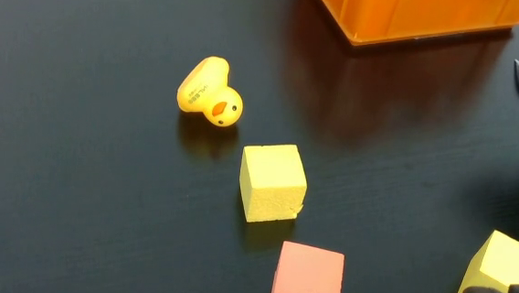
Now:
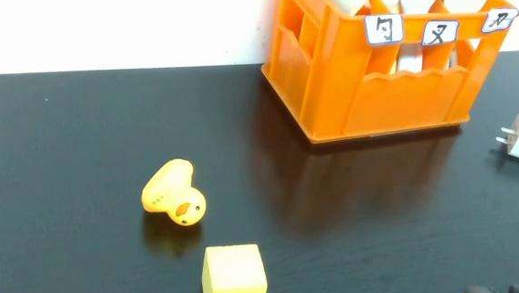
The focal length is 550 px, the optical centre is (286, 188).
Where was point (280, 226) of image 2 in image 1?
[319, 130]
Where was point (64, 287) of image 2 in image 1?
[103, 183]
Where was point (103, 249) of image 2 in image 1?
[140, 148]
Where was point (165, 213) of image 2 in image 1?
[202, 113]
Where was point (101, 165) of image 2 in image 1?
[135, 64]
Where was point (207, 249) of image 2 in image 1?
[246, 148]
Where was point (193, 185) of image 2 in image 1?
[229, 84]
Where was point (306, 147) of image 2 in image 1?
[346, 50]
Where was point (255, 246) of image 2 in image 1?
[294, 147]
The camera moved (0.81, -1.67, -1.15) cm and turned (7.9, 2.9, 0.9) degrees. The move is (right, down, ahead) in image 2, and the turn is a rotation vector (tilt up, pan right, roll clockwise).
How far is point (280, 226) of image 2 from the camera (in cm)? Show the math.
Match in image 1: (319, 130)
Lens distortion: small
With the camera's turn undone = (319, 130) rotated by (-7.9, -2.9, -0.9) degrees = (291, 206)
Shift in y = 206 - 226 = -20 px
Pixels from centre = 206 - 188 = 18 px
Depth = (focal length * move down - pixels from centre * move ahead) / shift = (550 * (-1.67) - 18 * (-1.15)) / (-20) = (-918.5 - (-20.7)) / (-20) = -897.8 / (-20) = 44.9 cm
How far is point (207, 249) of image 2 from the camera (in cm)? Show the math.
Match in image 1: (246, 148)
Lens distortion: small
With the camera's turn undone = (246, 148) rotated by (-7.9, -2.9, -0.9) degrees = (218, 225)
Shift in y = 225 - 249 = -24 px
Pixels from centre = 225 - 188 = 37 px
Depth = (focal length * move down - pixels from centre * move ahead) / shift = (550 * (-1.67) - 37 * (-1.15)) / (-24) = (-918.5 - (-42.55)) / (-24) = -875.95 / (-24) = 36.5 cm
